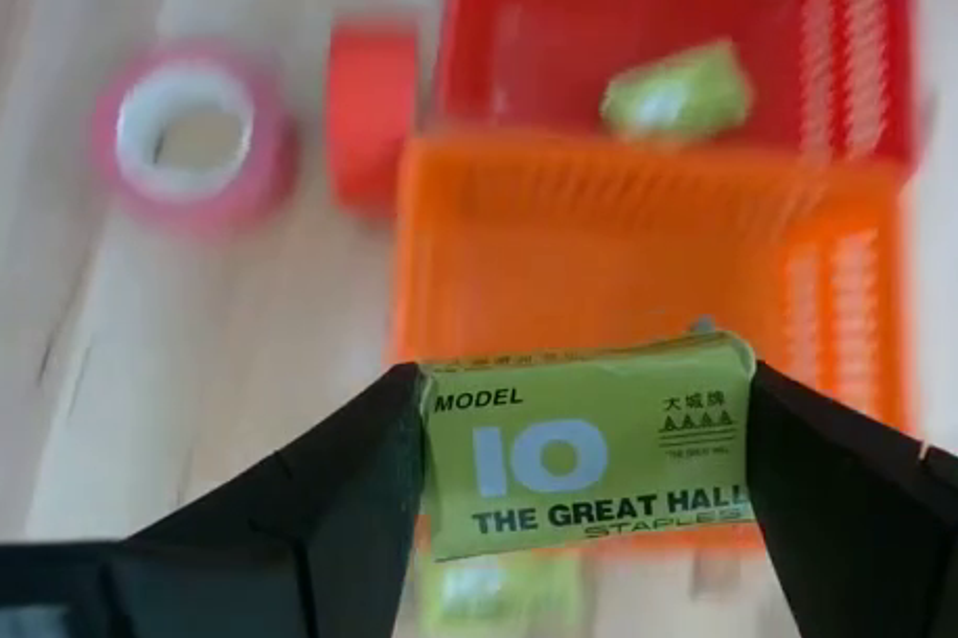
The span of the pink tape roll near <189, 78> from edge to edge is 0.064 m.
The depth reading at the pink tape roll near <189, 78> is 0.240 m.
